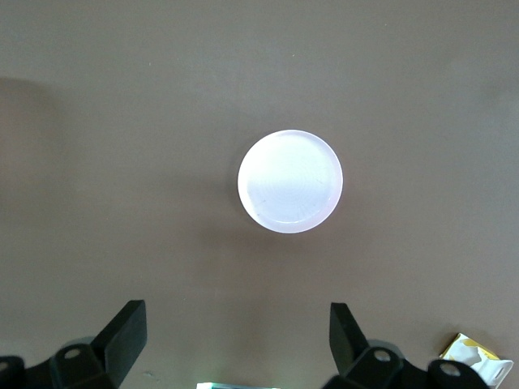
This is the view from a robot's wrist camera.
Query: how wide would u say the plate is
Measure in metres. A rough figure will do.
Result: 0.18 meters
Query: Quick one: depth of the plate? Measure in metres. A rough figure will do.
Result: 0.56 meters
